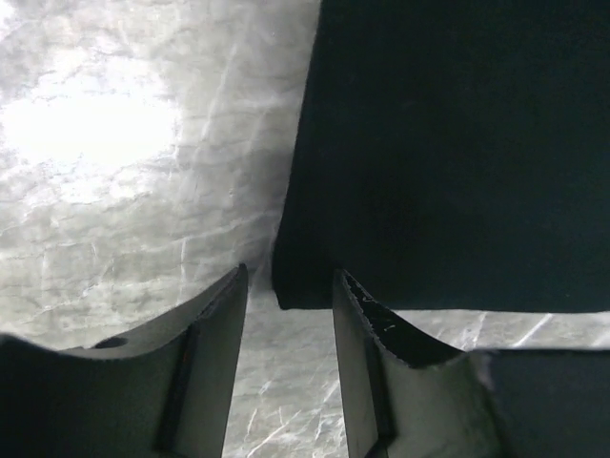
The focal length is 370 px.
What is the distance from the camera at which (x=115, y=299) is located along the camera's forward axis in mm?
149

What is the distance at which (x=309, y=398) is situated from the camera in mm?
202

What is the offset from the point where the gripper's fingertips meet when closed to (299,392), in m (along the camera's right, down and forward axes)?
(0.004, 0.068, 0.049)

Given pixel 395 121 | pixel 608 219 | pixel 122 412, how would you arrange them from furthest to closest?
pixel 608 219
pixel 395 121
pixel 122 412

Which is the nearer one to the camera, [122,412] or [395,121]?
[122,412]

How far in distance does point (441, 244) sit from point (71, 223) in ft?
0.460

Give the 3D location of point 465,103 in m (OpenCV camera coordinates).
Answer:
(0.053, -0.042, 0.122)

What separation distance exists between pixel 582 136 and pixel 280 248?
0.389ft

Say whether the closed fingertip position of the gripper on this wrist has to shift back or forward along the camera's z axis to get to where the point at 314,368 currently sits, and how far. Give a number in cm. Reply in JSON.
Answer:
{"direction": "forward", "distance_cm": 4.0}

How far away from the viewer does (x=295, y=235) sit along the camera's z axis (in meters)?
0.144

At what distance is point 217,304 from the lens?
10.2cm

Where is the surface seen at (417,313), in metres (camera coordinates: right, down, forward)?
(0.055, 0.039, 0.179)

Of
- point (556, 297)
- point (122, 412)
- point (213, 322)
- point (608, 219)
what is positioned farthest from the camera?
point (556, 297)

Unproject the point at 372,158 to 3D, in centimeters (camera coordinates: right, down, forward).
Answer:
(2.4, -2.5, 12.9)

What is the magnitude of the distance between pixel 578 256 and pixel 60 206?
211 millimetres

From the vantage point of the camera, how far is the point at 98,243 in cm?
13.6

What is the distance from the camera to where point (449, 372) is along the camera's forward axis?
3.8 cm

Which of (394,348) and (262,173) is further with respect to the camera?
(262,173)

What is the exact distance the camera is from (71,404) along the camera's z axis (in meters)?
0.045

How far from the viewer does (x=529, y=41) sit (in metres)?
0.115

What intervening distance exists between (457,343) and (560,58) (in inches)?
5.41

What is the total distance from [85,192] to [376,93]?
0.101 meters

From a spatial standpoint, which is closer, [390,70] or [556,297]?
[390,70]

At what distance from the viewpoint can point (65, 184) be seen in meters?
0.122

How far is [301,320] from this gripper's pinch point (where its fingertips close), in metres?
0.031

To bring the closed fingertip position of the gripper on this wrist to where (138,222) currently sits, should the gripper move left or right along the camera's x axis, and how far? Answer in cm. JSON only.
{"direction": "left", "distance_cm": 5.3}

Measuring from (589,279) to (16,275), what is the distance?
24.6 centimetres
